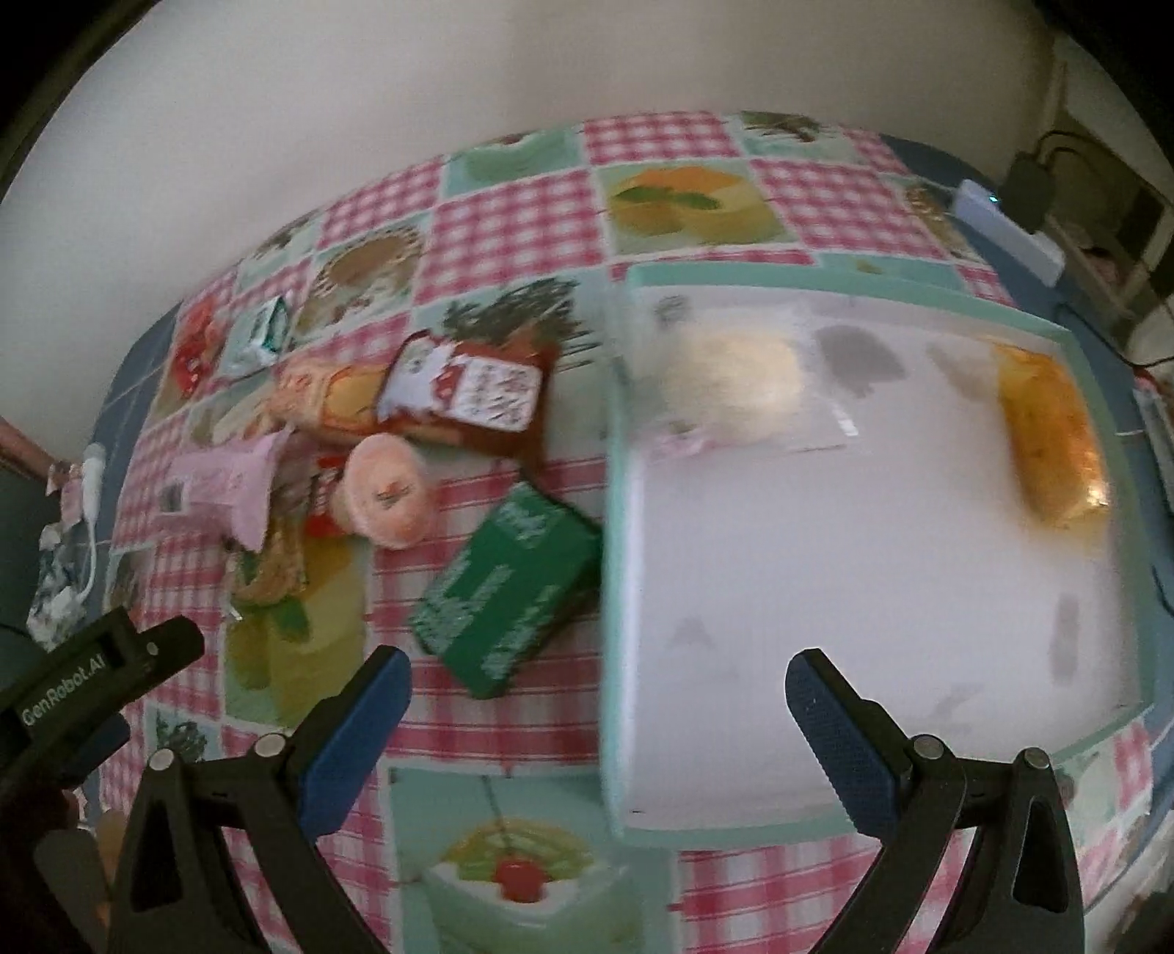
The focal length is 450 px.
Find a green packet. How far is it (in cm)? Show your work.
Location: (527, 568)
Edges: (445, 665), (578, 512)
Span in the image = sqrt((578 - 445)**2 + (665 - 512)**2) = 203 px
Physical span ~ 6.9 cm
Depth = focal length * physical span / span in the image = 450 * 6.9 / 203 = 15.3 cm
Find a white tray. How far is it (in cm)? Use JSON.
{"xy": [899, 551], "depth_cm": 15.0}
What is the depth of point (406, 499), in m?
0.17
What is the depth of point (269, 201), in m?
0.31
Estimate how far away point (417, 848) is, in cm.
13.7
